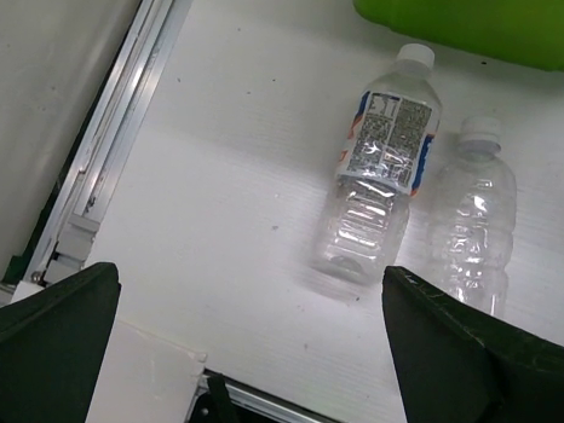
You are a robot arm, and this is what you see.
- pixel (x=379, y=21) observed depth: 44cm
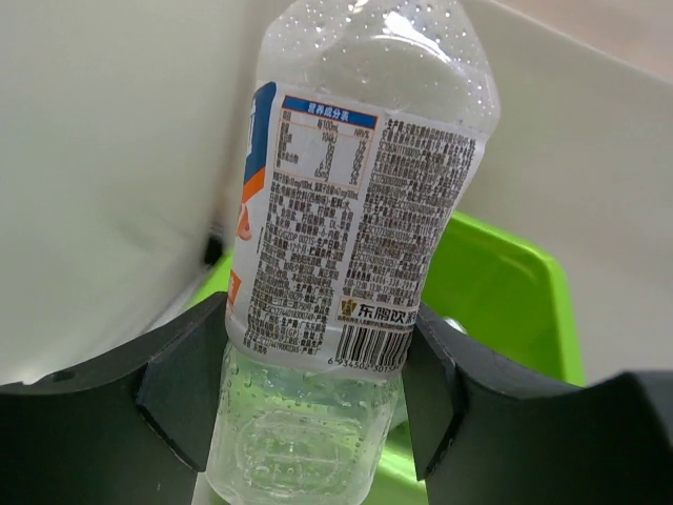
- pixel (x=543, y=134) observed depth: 50cm
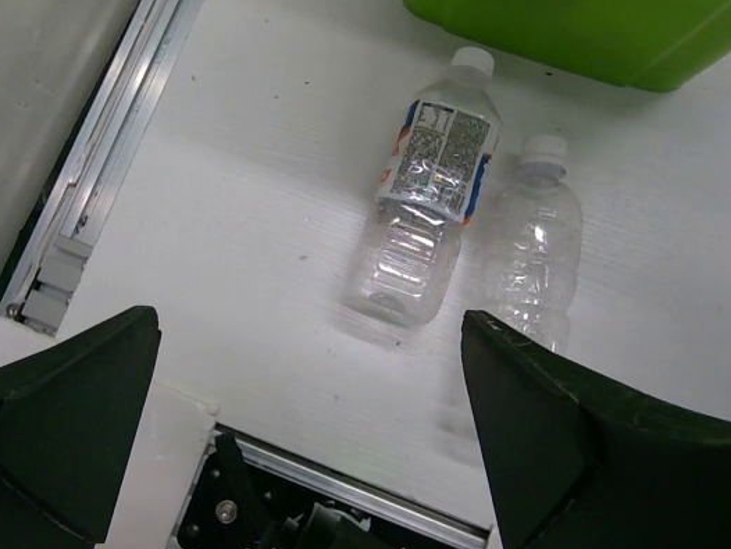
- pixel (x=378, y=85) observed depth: 42cm
